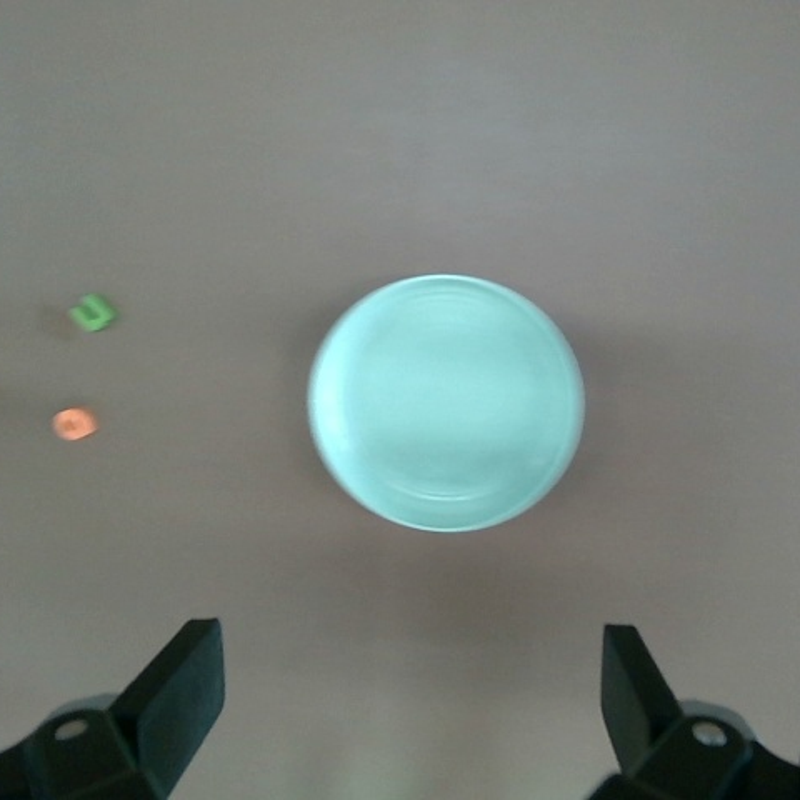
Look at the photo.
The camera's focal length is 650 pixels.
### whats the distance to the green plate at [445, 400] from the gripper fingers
341 mm.

